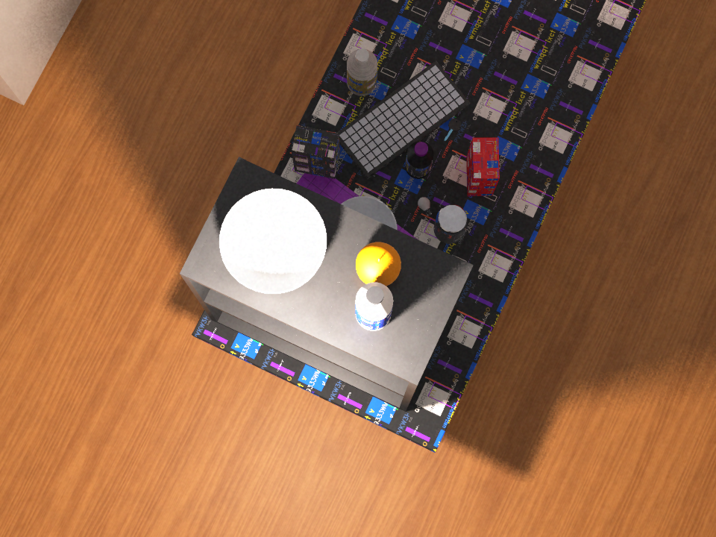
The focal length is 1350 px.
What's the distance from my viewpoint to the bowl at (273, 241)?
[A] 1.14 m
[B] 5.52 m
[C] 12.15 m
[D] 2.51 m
[D] 2.51 m
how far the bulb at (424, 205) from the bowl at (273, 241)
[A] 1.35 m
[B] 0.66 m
[B] 0.66 m
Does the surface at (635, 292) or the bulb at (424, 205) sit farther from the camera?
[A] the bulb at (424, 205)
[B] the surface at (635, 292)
[B] the surface at (635, 292)
